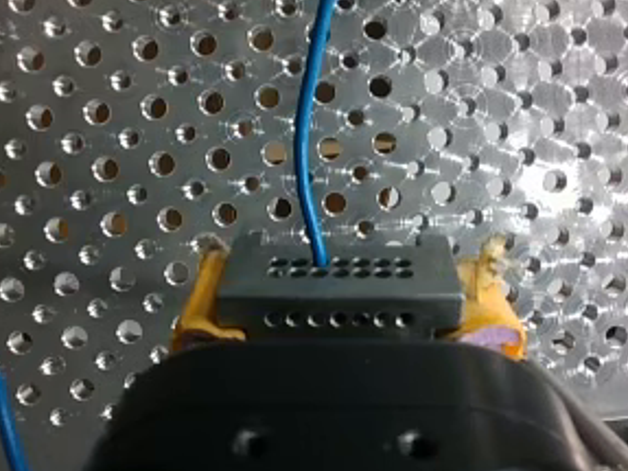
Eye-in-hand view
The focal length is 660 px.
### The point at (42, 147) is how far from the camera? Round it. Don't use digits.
Twenty-four centimetres

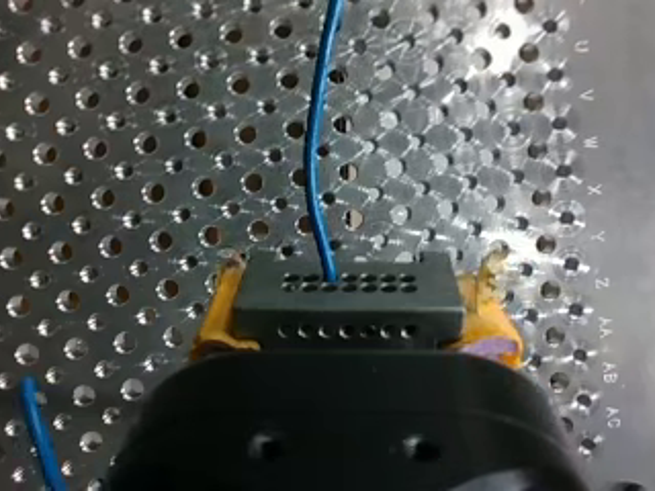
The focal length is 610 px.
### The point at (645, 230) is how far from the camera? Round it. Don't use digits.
Twenty-eight centimetres

